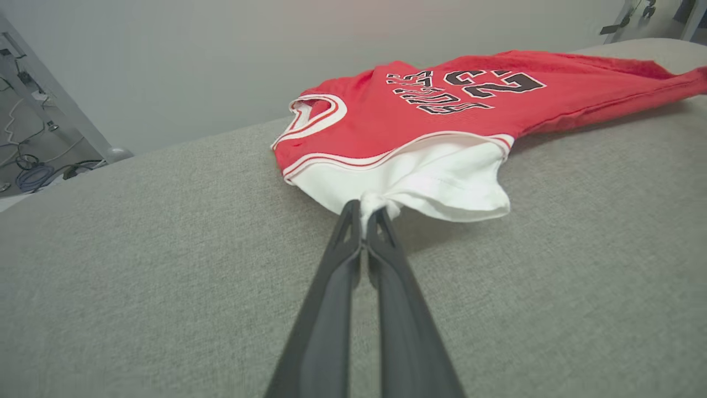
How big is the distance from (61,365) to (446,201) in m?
0.238

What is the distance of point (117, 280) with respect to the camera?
0.566ft

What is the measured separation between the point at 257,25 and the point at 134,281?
1.353ft

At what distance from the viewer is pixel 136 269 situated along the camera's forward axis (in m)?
0.177

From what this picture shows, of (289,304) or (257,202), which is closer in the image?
(289,304)

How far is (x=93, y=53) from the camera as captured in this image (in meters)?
0.383

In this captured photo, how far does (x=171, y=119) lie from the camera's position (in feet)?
1.600

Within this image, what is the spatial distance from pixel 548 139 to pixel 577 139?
0.026 m

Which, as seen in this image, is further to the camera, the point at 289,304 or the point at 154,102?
the point at 154,102

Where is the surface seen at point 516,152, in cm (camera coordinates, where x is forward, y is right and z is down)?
(22.1, 13.5, -3.0)

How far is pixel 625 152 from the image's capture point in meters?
0.215

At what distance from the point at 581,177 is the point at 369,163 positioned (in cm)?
16.2

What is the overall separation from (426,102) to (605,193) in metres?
0.160

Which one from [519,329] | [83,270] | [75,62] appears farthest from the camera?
[75,62]

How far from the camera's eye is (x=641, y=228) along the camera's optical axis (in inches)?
6.58

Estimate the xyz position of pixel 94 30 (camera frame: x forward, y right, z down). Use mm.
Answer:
(365, -372, -228)

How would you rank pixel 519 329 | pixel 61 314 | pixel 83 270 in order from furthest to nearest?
pixel 83 270 > pixel 61 314 > pixel 519 329

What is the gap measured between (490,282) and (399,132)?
0.126 meters

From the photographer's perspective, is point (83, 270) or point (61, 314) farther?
point (83, 270)

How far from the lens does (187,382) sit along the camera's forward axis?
0.431 feet

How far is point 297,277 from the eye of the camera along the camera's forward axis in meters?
0.164

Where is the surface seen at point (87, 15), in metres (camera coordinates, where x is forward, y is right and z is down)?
(0.351, -0.372, -0.242)

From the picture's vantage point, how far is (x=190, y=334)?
147 millimetres
